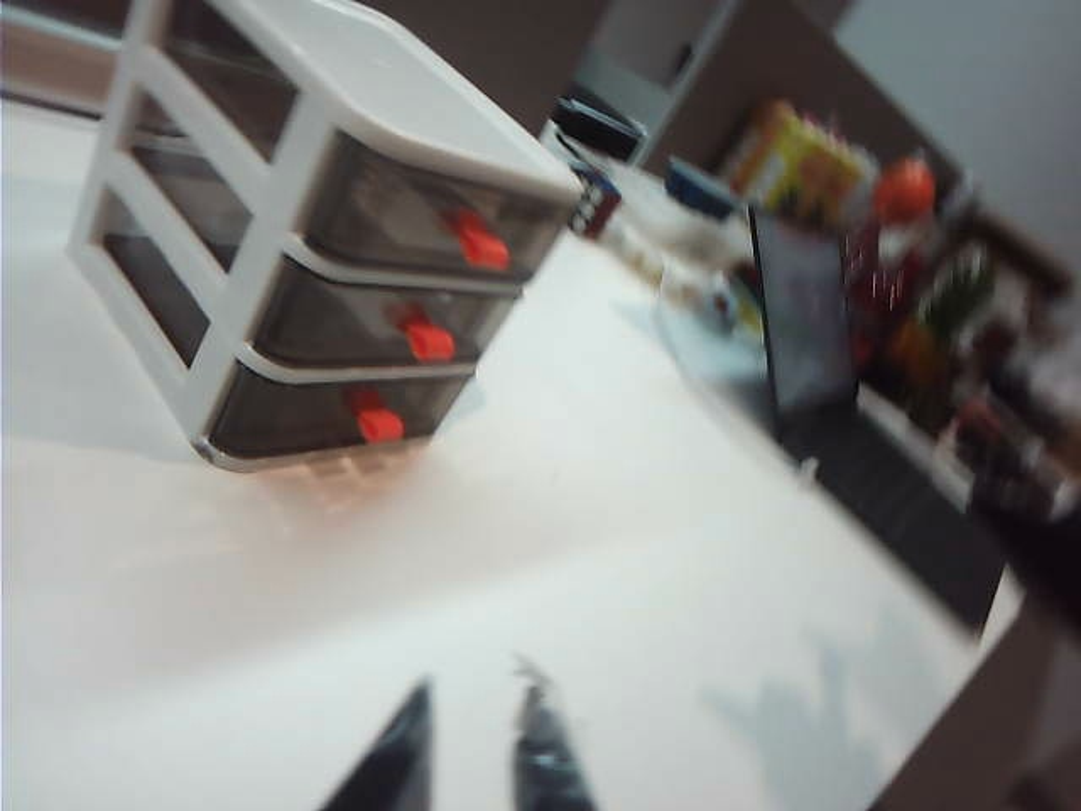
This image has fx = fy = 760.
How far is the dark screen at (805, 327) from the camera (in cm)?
82.3
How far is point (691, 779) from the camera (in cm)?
33.7
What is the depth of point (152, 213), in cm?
32.3
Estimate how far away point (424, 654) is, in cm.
30.7
